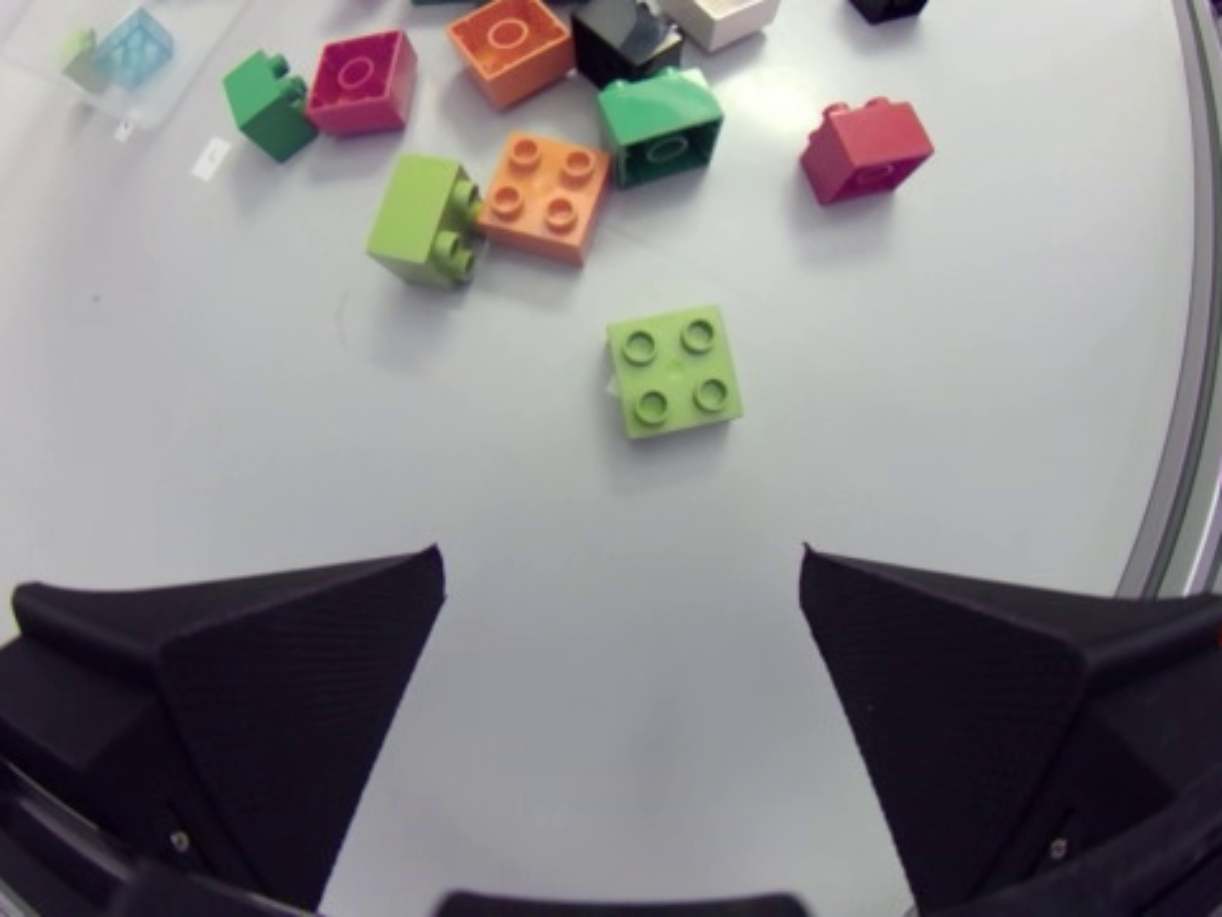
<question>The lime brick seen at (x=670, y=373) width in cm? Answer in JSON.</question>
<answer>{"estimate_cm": 3.3}</answer>
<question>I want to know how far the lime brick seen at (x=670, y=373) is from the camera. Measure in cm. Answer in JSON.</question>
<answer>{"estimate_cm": 15.3}</answer>
